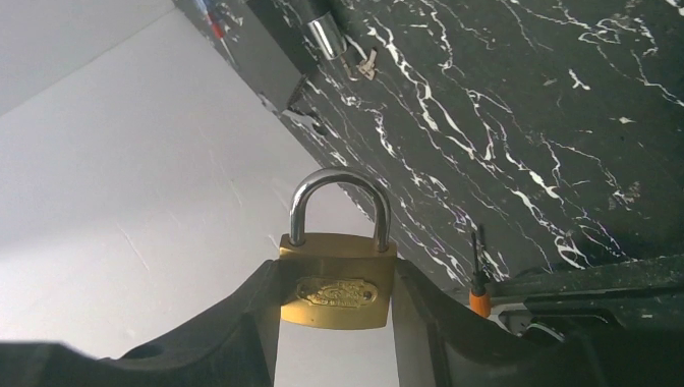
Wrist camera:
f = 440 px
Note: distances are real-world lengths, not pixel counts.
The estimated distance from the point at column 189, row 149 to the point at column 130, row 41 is 23.7cm.
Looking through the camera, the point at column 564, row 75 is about 26.7cm away.
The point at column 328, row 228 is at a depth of 76.8cm.
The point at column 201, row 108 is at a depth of 80.4cm.
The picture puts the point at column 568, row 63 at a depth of 26.0cm.
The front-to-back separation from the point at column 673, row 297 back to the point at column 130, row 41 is 50.7cm.
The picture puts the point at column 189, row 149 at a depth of 78.4cm.
